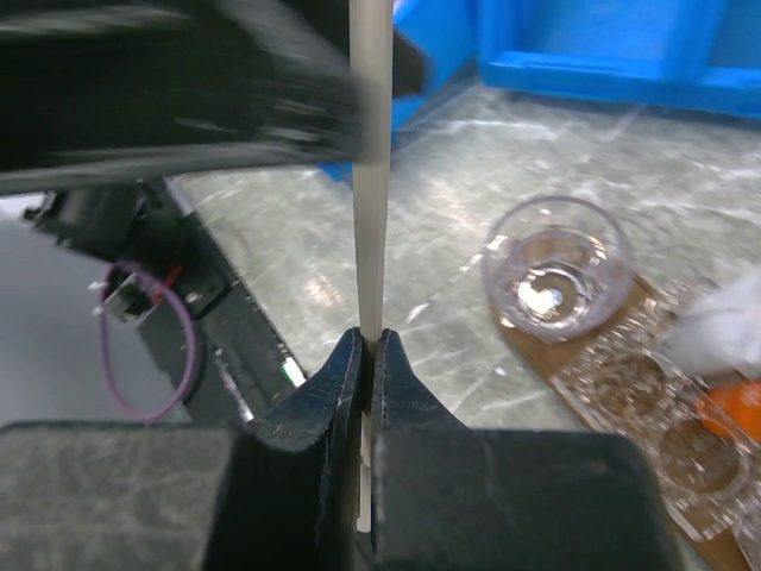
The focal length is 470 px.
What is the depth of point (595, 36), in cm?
42.1
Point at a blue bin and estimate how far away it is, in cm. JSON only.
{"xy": [542, 36], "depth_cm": 43.9}
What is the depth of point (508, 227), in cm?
29.1
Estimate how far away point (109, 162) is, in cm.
8.2
